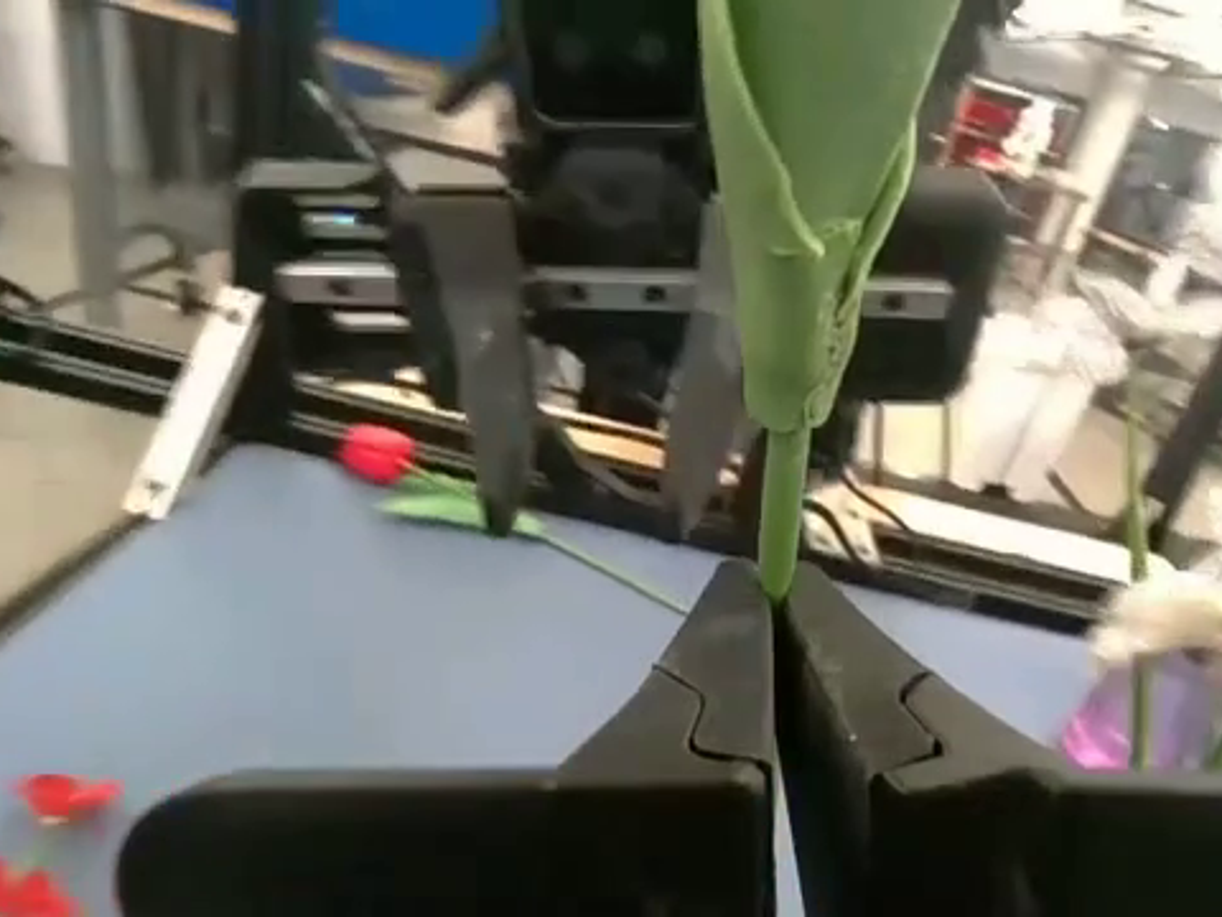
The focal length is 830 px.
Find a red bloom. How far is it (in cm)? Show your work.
Location: (378, 449)
Opposite edges: (345, 443), (410, 465)
Apparent size = √((410 - 345)² + (465 - 443)²) = 69 px
True size ≈ 4.5 cm
Distance = focal length × true size / apparent size = 830 × 4.5 / 69 = 54.1 cm
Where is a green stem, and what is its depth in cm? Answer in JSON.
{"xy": [785, 444], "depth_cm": 9.4}
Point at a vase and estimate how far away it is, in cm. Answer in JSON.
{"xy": [1197, 686], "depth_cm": 43.1}
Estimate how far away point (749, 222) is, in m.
0.079
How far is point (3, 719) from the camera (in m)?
0.330
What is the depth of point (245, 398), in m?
0.542
